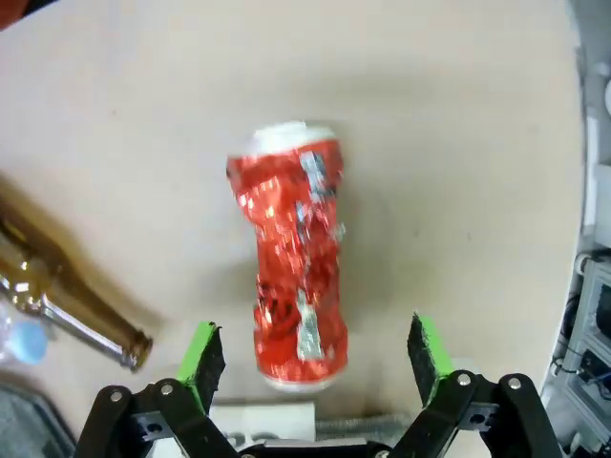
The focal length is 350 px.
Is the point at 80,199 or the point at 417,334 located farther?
the point at 80,199

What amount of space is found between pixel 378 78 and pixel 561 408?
6.244 feet

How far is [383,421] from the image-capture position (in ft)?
0.71

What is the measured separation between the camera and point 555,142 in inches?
7.10

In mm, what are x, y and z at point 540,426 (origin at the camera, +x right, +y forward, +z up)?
(64, 68, -52)

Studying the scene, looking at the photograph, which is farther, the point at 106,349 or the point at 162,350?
the point at 162,350

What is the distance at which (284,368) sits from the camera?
6.54 inches

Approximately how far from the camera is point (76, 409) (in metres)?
0.24

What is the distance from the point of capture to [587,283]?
1.00 m

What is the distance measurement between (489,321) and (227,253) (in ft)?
0.59

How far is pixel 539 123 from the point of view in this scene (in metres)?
0.18

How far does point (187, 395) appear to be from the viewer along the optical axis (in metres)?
0.09

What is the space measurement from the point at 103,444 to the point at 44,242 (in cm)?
17.7

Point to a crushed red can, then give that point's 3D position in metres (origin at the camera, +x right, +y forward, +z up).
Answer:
(294, 256), at (-0.005, 0.158, -0.009)

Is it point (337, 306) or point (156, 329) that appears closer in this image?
point (337, 306)

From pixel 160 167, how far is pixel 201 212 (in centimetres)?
3.7

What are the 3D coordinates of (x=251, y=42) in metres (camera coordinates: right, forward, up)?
(-0.031, 0.173, 0.109)

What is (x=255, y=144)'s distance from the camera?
0.15m
